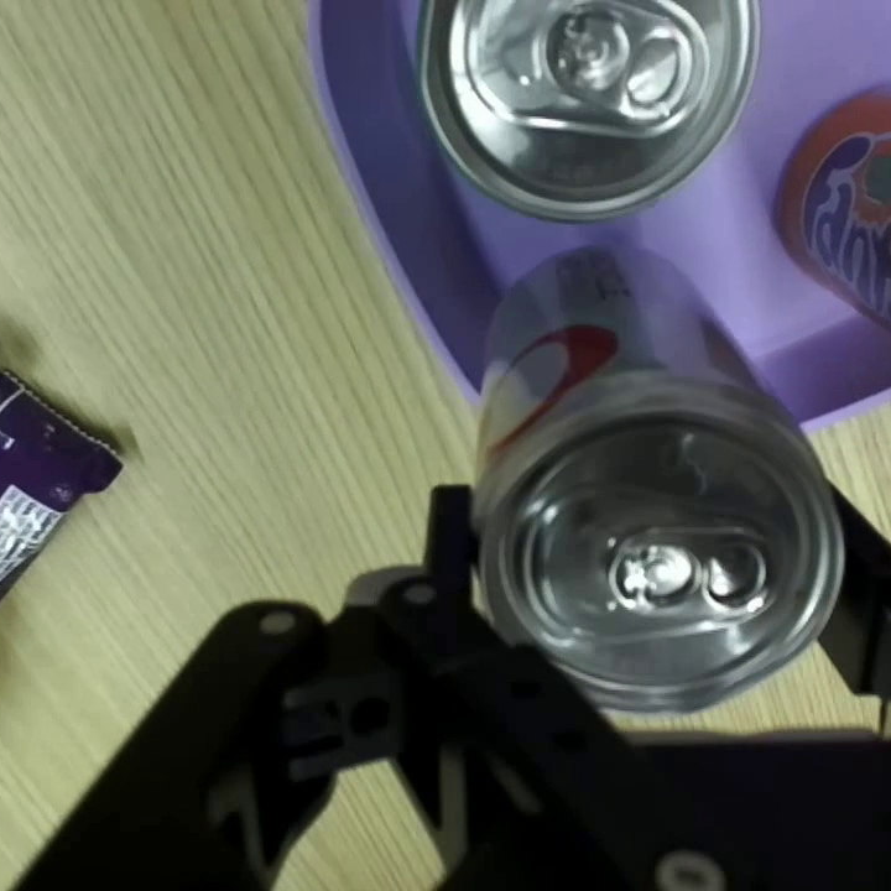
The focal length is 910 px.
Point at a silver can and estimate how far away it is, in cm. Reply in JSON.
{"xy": [585, 90], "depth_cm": 15.0}
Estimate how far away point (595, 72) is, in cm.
14.9
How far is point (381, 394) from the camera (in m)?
0.28
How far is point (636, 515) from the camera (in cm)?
13.9
